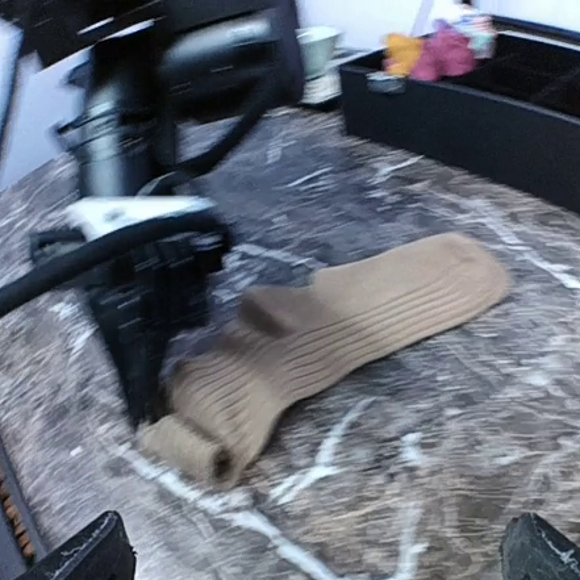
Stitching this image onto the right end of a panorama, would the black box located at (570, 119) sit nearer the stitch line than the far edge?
No.
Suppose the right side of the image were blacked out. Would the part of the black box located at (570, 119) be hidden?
Yes.
